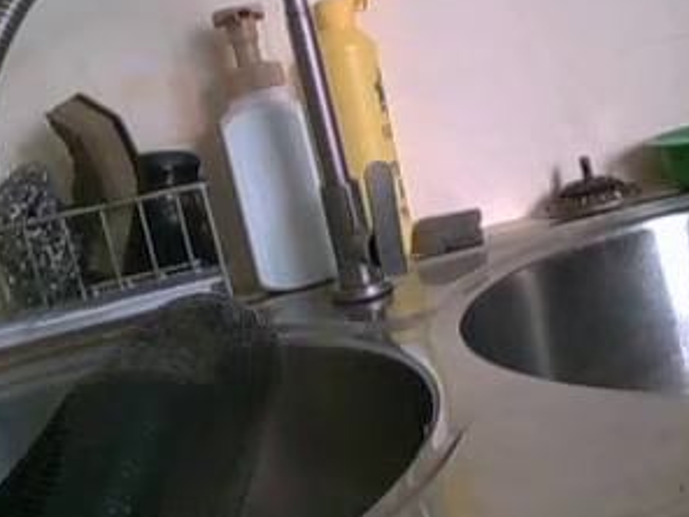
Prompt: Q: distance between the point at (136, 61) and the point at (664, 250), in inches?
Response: 14.7

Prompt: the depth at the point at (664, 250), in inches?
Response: 24.2

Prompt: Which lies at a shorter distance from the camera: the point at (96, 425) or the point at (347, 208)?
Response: point at (96, 425)

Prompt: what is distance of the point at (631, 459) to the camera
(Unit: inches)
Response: 10.8

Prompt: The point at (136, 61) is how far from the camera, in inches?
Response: 25.3

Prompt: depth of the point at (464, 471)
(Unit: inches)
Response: 11.8

